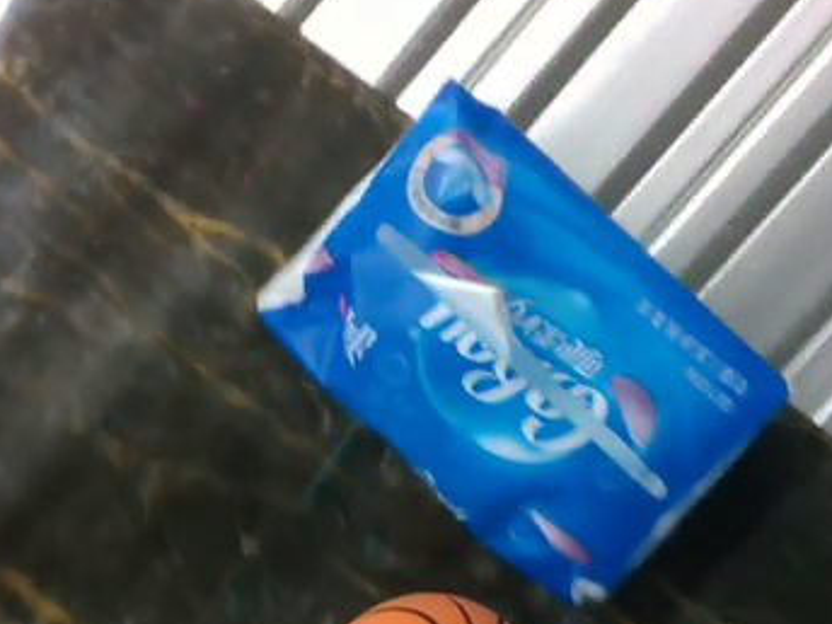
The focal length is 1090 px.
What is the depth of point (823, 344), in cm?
36.7
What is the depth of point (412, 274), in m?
0.32
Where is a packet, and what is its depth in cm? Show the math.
Pixel: (482, 318)
Endpoints: (348, 193), (685, 509)
Apparent size = √((685 - 348)² + (509 - 193)²) = 462 px
Real size ≈ 13.7 cm
Distance = focal length × real size / apparent size = 1090 × 13.7 / 462 = 32.3 cm
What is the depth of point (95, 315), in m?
0.37
